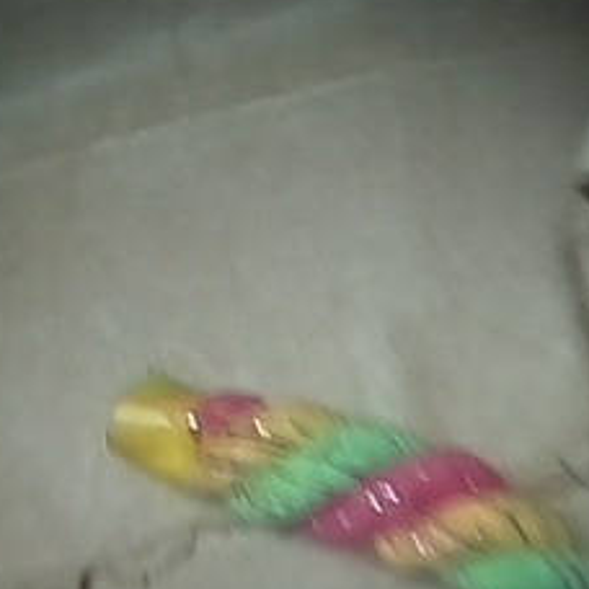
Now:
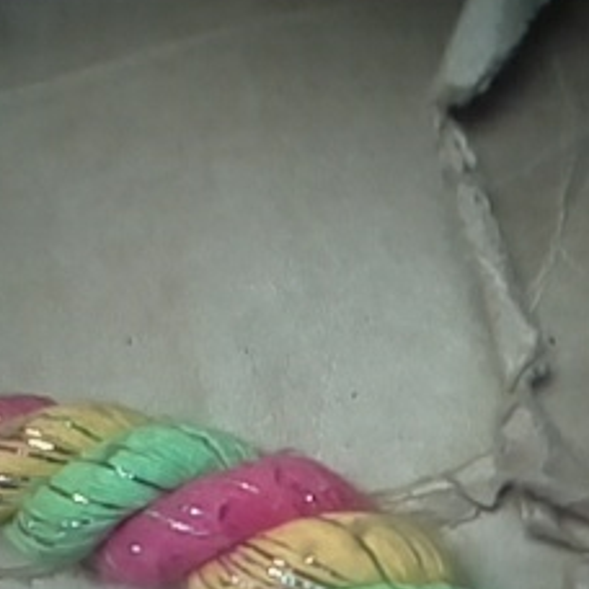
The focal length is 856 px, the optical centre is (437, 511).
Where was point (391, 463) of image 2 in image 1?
[515, 449]
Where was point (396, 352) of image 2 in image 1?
[518, 358]
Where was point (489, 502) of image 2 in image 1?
out of view
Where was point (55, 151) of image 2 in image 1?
[235, 174]
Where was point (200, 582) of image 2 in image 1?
[387, 545]
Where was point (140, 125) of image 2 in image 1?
[307, 155]
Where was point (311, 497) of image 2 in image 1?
[472, 483]
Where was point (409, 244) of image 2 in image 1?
[529, 268]
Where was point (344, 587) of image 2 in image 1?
[501, 555]
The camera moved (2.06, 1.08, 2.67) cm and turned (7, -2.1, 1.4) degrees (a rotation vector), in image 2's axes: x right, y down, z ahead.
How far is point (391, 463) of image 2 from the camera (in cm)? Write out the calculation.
Match in image 1: (515, 449)
Lens distortion: small
Corrected for the turn = (515, 449) rotated by (-7, 2.1, -1.4) degrees = (546, 551)
Shift in x = 546 − 391 = 155 px
Pixels from centre = 546 − 437 = 109 px
Depth = (focal length × move right − pixels from centre × move ahead) / shift = (856 × 2.06 − 109 × 2.67) / 155 = (1763.36 − 291.03) / 155 = 1472.33 / 155 = 9.5 cm
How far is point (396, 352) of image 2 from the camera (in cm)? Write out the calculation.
Match in image 1: (518, 358)
Lens distortion: small
Corrected for the turn = (518, 358) rotated by (-7, 2.1, -1.4) degrees = (546, 461)
Shift in x = 546 − 396 = 150 px
Pixels from centre = 546 − 437 = 109 px
Depth = (focal length × move right − pixels from centre × move ahead) / shift = (856 × 2.06 − 109 × 2.67) / 150 = (1763.36 − 291.03) / 150 = 1472.33 / 150 = 9.8 cm
